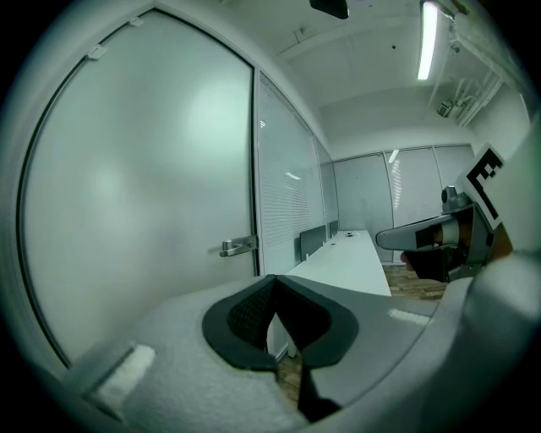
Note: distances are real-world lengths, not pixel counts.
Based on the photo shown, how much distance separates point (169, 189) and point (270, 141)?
0.676 m

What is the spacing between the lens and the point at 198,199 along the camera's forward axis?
407mm

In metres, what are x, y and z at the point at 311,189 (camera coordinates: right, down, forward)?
(0.409, -0.257, 1.286)

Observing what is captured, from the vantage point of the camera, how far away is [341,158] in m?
2.458

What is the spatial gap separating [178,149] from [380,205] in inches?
116.16

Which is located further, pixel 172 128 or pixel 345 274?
pixel 345 274

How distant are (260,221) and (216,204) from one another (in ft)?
0.778

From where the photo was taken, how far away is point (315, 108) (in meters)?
2.158

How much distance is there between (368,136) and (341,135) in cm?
61.9

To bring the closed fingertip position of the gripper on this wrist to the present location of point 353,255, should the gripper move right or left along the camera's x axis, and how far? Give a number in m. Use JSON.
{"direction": "right", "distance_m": 0.673}

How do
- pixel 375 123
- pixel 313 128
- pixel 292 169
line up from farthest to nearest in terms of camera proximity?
pixel 375 123
pixel 313 128
pixel 292 169

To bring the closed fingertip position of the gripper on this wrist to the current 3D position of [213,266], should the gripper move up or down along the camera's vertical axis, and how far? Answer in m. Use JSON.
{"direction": "down", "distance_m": 0.143}

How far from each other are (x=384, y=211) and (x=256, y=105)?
2.693 m

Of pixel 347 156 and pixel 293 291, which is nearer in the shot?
pixel 293 291

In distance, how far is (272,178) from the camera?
0.763 m

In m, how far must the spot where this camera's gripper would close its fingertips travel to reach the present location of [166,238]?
0.385

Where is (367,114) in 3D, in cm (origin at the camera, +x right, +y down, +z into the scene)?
(212.8, -224.2, 201.5)

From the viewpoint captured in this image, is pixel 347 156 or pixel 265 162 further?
pixel 347 156

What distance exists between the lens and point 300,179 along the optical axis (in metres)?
1.087

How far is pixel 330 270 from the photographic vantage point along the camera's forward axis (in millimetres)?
742

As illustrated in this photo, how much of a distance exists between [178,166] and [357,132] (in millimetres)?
3303

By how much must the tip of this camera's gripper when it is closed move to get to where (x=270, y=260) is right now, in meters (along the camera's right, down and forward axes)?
(-0.016, 0.213, 0.594)

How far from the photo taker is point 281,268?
0.772m

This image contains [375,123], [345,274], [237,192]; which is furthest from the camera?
[375,123]

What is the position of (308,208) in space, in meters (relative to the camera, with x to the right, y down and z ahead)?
(0.338, -0.056, 1.175)

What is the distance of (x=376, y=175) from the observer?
81.29 inches

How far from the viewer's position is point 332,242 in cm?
151.4
